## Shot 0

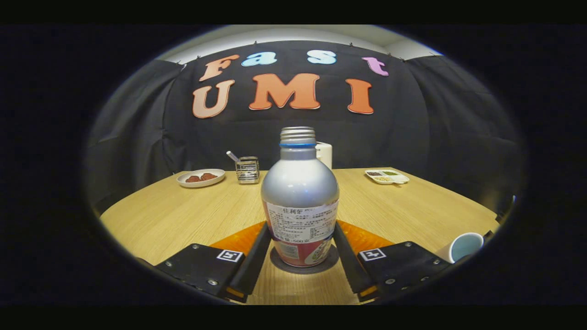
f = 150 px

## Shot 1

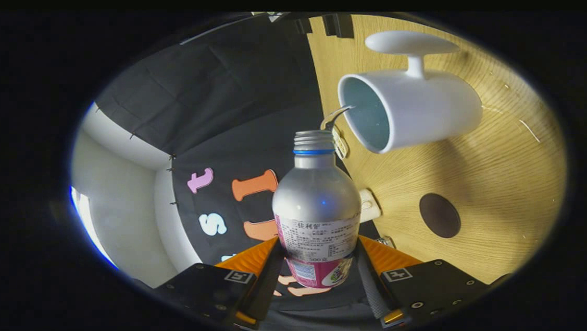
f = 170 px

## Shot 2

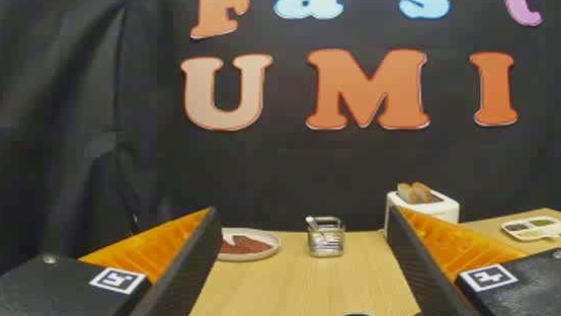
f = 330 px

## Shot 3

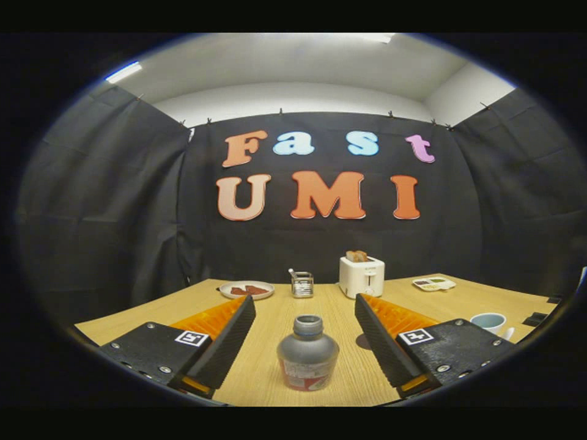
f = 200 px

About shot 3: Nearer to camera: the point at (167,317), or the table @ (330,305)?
point at (167,317)

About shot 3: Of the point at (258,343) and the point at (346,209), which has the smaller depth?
point at (258,343)

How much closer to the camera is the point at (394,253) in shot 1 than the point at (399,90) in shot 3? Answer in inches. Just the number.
55.2

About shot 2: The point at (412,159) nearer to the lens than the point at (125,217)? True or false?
true

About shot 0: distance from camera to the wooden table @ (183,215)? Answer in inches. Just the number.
10.1

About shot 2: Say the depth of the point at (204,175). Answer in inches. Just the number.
41.3

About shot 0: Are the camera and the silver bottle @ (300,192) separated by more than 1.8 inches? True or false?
true

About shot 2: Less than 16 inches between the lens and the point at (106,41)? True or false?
false

